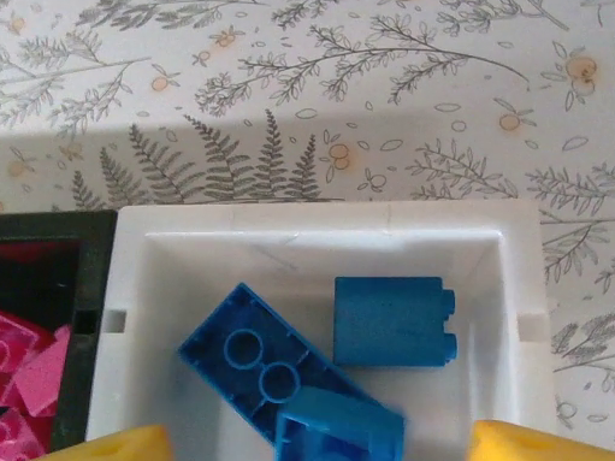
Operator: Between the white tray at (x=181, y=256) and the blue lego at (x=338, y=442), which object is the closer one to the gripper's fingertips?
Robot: the blue lego
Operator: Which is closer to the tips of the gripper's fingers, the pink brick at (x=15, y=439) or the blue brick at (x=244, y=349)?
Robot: the blue brick
